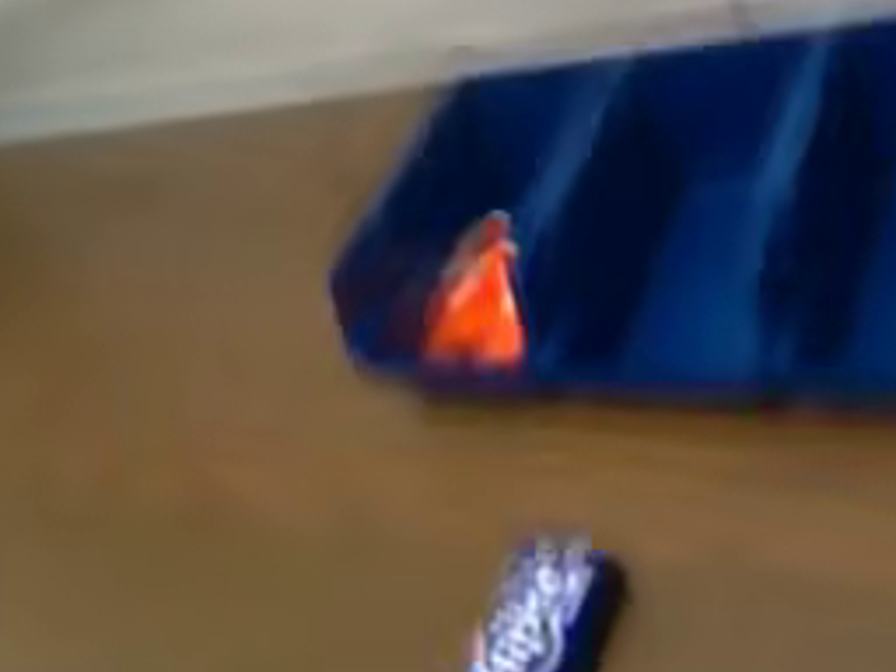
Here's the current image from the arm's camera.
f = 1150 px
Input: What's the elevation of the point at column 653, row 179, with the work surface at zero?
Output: Relative to the work surface, the height of the point at column 653, row 179 is 3.5 centimetres.
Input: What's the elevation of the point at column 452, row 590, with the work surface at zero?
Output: Measured up from the work surface, the point at column 452, row 590 is at 0.0 centimetres.
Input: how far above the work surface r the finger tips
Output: The fingertips are 26.6 centimetres off the work surface.
